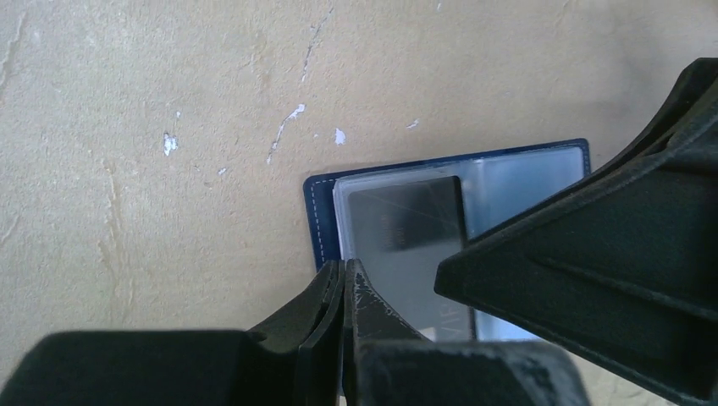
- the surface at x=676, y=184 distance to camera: 9.4 cm.
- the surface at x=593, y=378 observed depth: 21.9 cm.
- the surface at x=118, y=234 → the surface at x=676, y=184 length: 18.8 cm.
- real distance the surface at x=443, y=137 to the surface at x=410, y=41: 4.8 cm.
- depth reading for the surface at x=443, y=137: 18.0 cm.
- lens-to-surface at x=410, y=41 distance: 17.3 cm.
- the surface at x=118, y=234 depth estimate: 14.4 cm.
